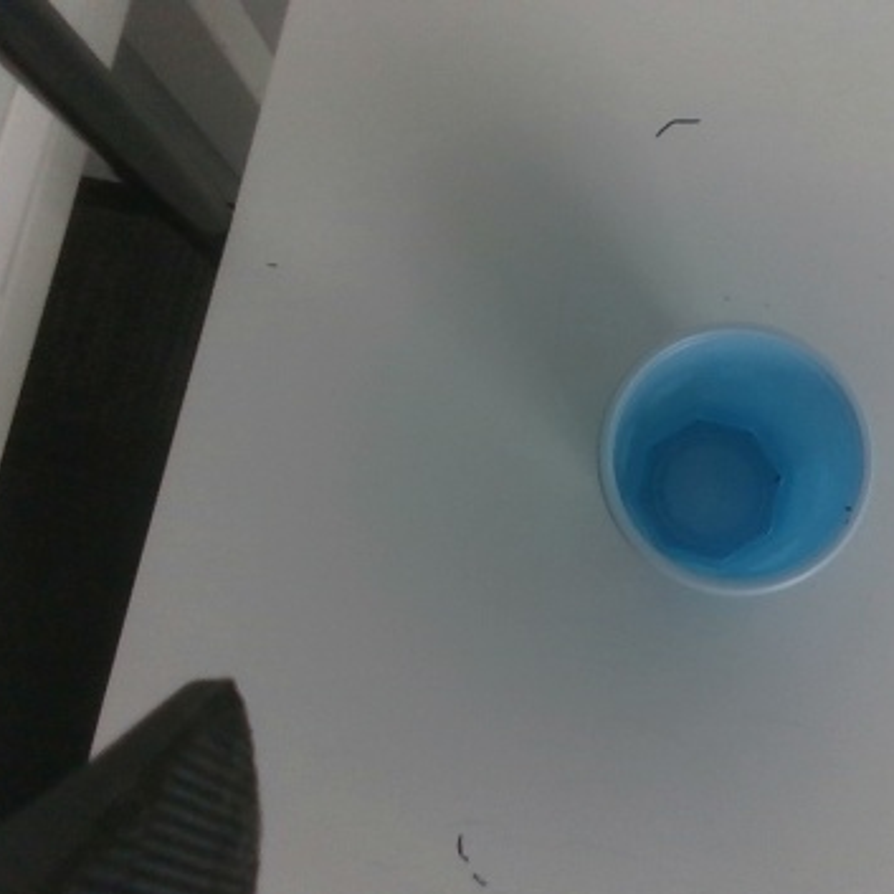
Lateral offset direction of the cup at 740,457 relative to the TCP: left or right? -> right
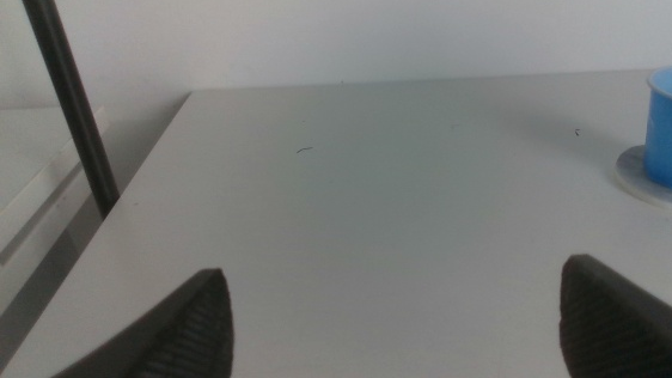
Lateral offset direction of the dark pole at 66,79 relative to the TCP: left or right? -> left
